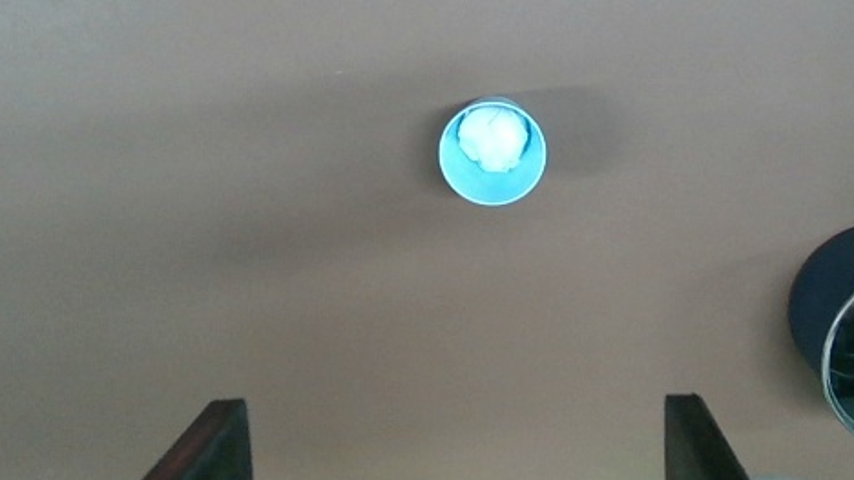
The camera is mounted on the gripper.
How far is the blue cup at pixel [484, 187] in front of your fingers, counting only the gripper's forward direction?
39.3 centimetres or so.
